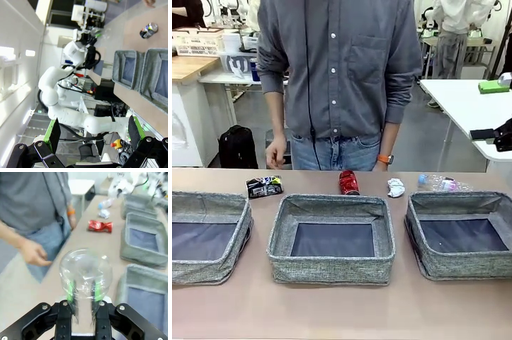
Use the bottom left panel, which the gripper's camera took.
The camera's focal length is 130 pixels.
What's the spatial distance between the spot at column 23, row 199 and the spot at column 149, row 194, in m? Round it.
Somewhere around 1.93m.
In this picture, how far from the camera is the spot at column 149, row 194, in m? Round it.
Around 1.66m.
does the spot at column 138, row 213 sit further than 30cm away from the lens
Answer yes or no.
Yes
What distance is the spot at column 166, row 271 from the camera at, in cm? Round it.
Estimated at 47cm.
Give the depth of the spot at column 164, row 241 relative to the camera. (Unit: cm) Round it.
56cm or so.
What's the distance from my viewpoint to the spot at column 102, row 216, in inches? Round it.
Maybe 29in.
